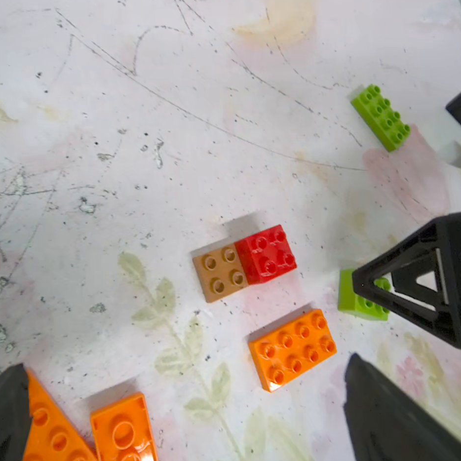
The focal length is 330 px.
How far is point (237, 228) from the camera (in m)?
0.26
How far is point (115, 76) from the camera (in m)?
0.27
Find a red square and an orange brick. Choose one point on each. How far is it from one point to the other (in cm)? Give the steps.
Red square: at (266, 258), depth ≈ 23.0 cm
Orange brick: at (299, 344), depth ≈ 24.3 cm
Difference across the image ≈ 6.7 cm
Depth difference = 24.3 - 23.0 = 1.3 cm
Total distance = √(difference across the image² + depth difference²) = √(6.7² + 1.3²) = 6.8 cm
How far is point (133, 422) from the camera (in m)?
0.20
